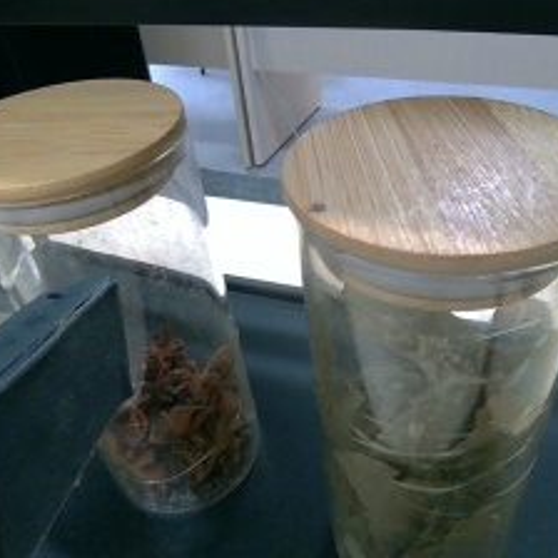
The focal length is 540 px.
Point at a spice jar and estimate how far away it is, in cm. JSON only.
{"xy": [63, 165], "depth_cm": 12.8}
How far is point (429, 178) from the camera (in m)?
0.106
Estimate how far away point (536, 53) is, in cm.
132.8
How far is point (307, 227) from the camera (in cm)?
10.1
